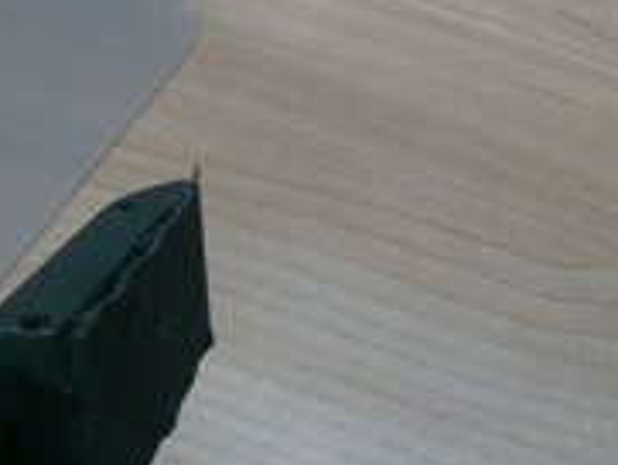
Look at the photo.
Q1. I'd like the distance from the camera to the spot at pixel (500, 200). Answer in mm.
A1. roughly 202 mm

Q2. Find the distance between the spot at pixel (196, 176) and the spot at pixel (114, 94). Answer in mm.
A2. roughly 34 mm

Q3. Can you estimate how far the spot at pixel (257, 442) is from the spot at pixel (281, 193)? Answer in mm.
A3. roughly 69 mm

Q4. does the camera sit more than 400 mm from the spot at pixel (114, 94)
A4. no

Q5. Distance to the spot at pixel (196, 176) exceeds distance to the spot at pixel (363, 408) by how much? Answer in mm.
A5. roughly 42 mm

Q6. Range to the spot at pixel (257, 442)? Answer in mm.
A6. roughly 175 mm

Q7. In this picture, how far from the camera is the spot at pixel (281, 193)? Answer in mm.
A7. roughly 212 mm

Q8. Report the depth value at the spot at pixel (237, 285). Answer in mm.
A8. roughly 197 mm

